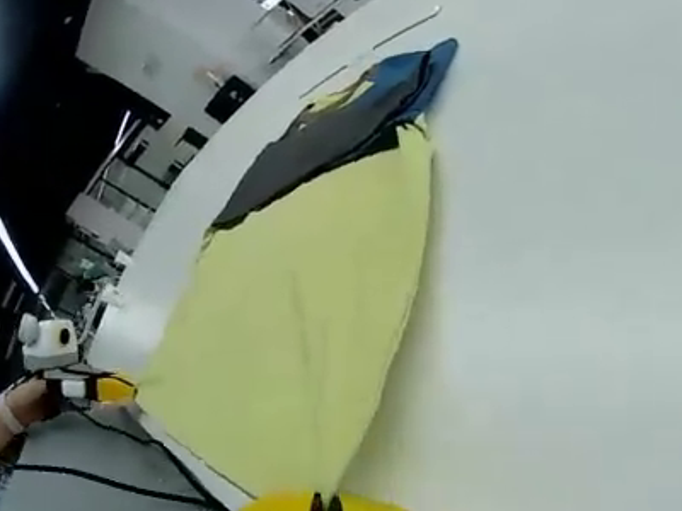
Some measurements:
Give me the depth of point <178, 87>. about 276.0 centimetres
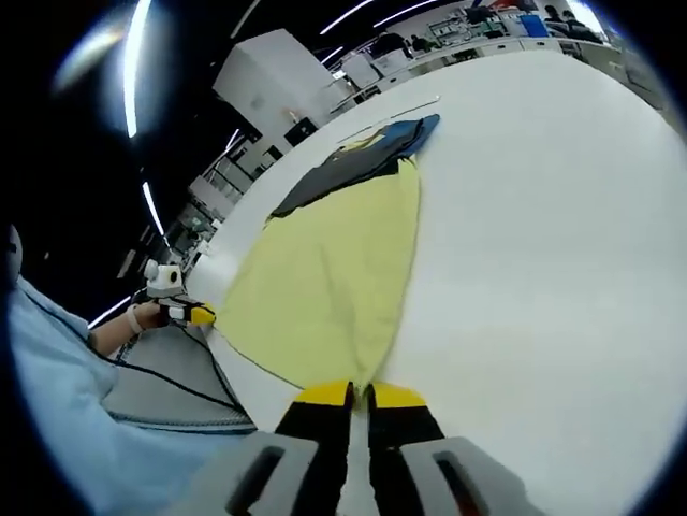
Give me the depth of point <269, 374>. about 17.5 centimetres
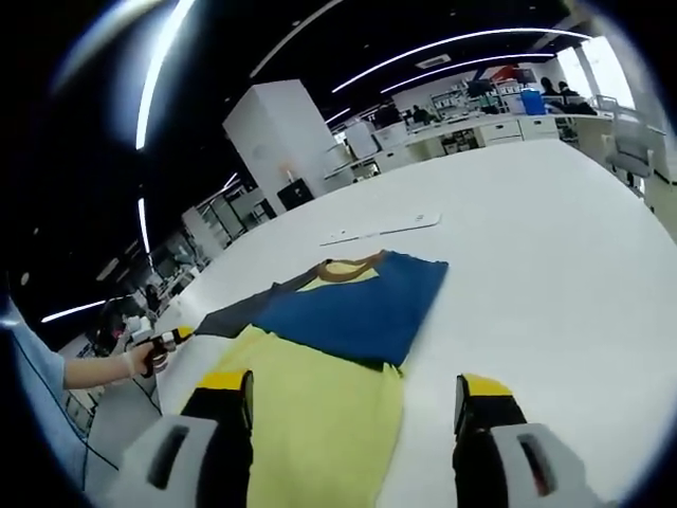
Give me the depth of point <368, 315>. about 25.7 centimetres
